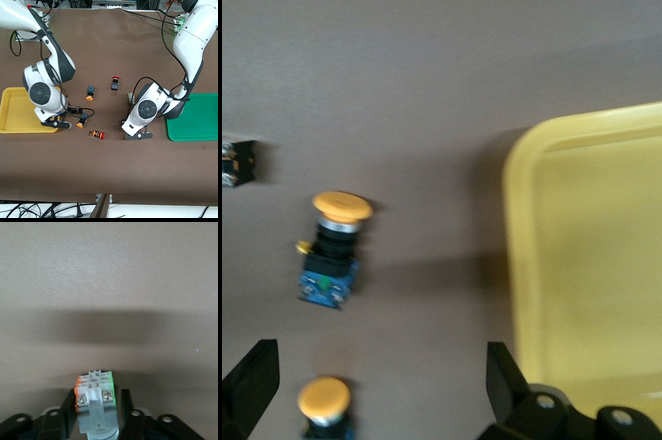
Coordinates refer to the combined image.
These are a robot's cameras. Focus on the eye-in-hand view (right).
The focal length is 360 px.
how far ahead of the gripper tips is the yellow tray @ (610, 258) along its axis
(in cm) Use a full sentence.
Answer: The approach-axis offset between the TCP and the yellow tray @ (610, 258) is 10.0 centimeters.
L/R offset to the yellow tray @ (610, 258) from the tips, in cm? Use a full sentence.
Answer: To be in line with the yellow tray @ (610, 258), the fingertips should slide 16.0 centimeters right.
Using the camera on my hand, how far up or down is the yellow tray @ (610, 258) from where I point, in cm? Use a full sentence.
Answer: Seen from the wrist camera, the yellow tray @ (610, 258) sits off the gripper axis vertically, at 2.1 centimeters up.
